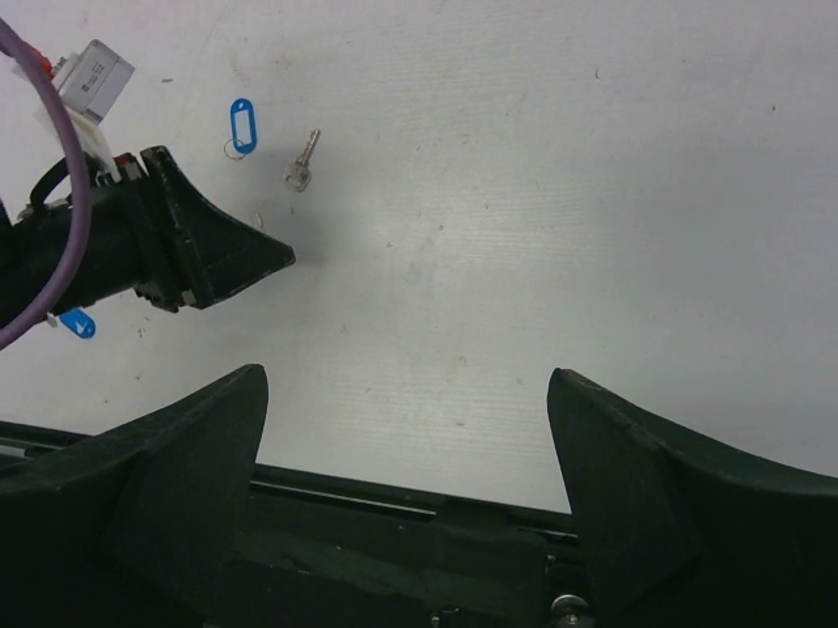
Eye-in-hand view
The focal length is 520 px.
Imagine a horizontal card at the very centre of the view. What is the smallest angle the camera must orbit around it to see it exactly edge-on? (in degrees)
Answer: 72°
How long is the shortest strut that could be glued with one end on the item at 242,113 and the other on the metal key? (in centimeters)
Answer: 3.8 cm
